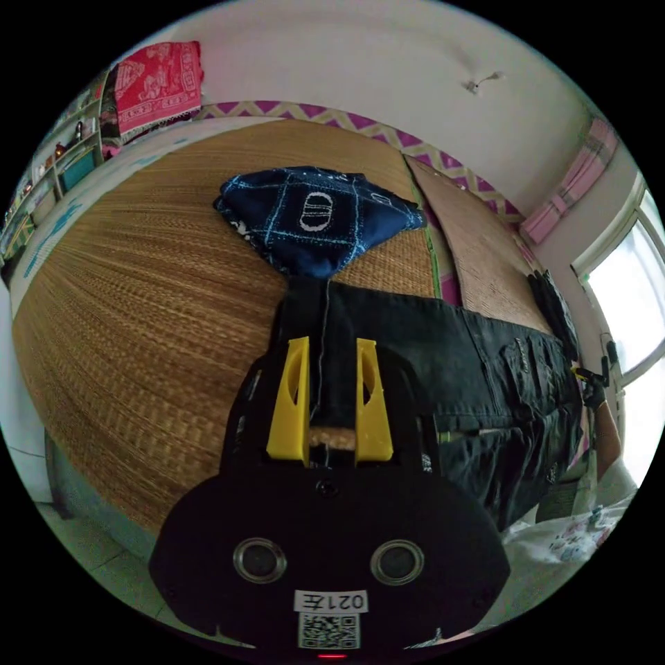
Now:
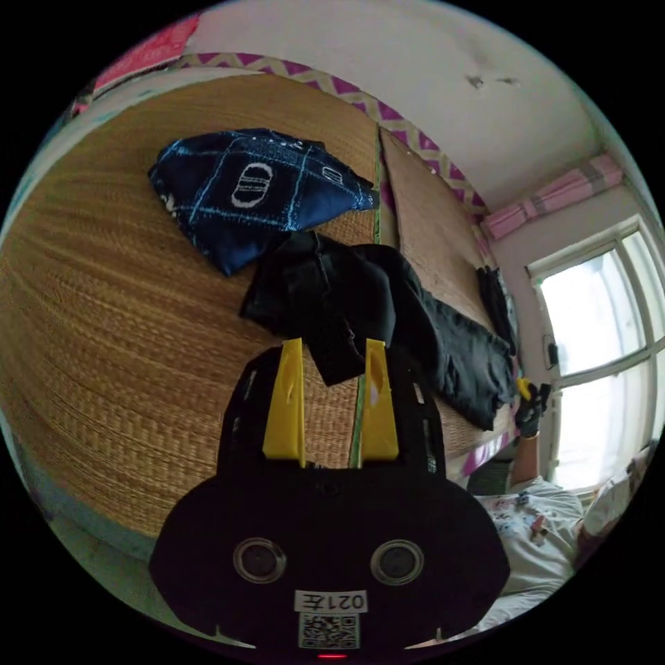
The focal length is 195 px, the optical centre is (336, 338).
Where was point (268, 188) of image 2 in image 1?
[331, 213]
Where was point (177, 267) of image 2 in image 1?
[256, 282]
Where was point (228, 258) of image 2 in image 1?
[306, 274]
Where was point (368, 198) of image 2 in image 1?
[417, 217]
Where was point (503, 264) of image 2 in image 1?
[550, 267]
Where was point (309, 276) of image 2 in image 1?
moved
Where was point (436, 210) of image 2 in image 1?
[476, 223]
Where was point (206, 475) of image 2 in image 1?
hidden
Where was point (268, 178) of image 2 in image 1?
[329, 204]
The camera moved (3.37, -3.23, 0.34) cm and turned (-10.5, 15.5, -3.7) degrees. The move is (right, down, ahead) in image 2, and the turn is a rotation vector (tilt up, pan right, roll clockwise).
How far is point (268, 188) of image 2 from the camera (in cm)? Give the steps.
Match in image 1: (331, 213)
Lens distortion: too large to triangulate
Estimated depth ≈ 20.6 cm
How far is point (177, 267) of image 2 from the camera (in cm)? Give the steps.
Match in image 1: (256, 282)
Lens distortion: too large to triangulate
Estimated depth ≈ 17.1 cm
